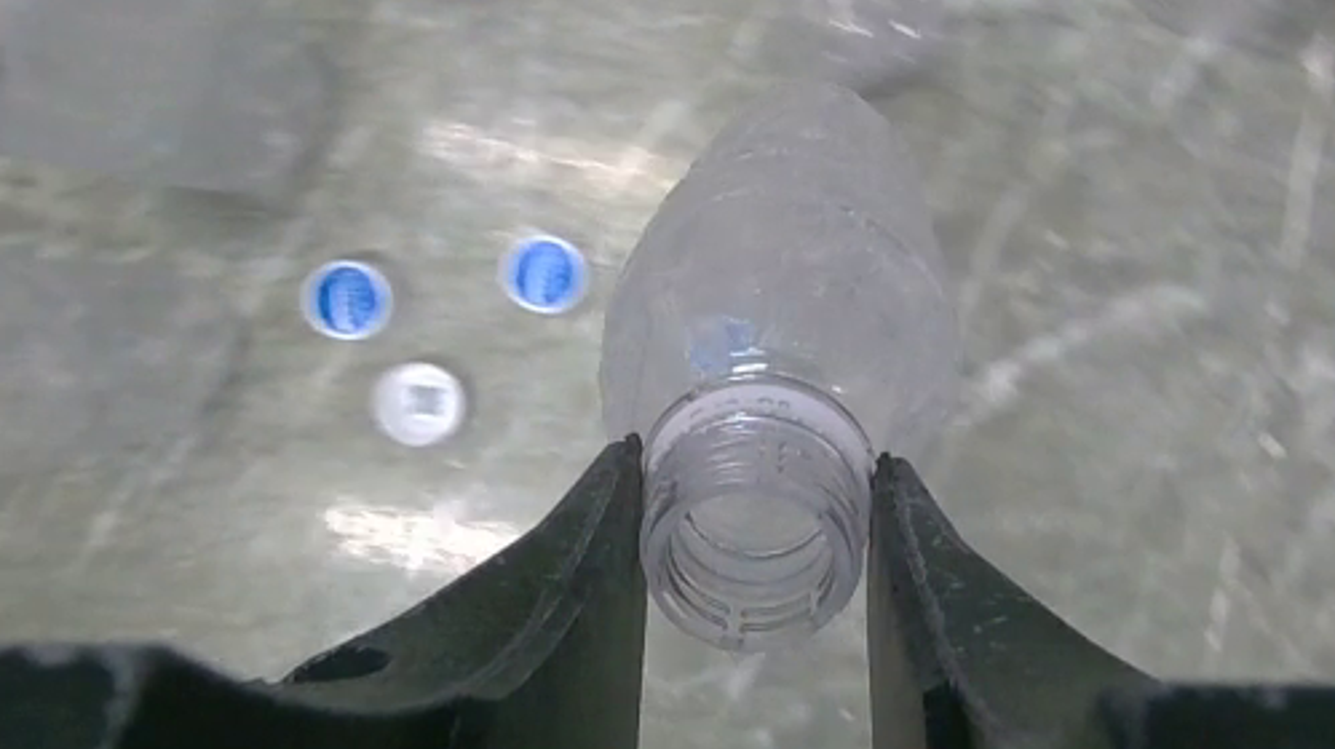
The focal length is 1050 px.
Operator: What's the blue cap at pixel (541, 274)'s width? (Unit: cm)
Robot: 3.2 centimeters
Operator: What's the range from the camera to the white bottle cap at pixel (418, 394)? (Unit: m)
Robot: 0.395 meters
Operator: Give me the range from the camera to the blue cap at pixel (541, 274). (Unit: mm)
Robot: 399 millimeters
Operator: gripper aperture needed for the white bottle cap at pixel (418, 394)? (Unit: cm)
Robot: 3.5 centimeters
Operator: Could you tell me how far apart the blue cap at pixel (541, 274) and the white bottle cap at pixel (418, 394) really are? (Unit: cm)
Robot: 6.5 centimeters
